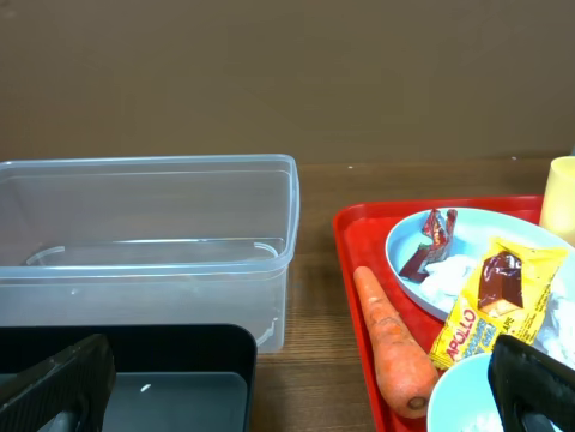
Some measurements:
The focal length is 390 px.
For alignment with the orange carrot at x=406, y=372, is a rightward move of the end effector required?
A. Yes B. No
A

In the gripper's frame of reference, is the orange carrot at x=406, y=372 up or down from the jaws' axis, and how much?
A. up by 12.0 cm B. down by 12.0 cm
B

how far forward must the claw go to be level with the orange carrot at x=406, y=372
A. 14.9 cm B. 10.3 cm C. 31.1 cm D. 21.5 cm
B

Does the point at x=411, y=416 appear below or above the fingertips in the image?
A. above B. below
B

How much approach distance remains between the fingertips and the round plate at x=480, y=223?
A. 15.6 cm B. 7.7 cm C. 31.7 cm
C

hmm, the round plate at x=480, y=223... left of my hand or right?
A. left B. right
B

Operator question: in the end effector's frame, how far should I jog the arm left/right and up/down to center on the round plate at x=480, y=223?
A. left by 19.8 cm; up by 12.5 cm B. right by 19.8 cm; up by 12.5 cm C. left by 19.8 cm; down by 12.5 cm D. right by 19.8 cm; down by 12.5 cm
D

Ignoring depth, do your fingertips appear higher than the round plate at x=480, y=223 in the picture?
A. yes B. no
B

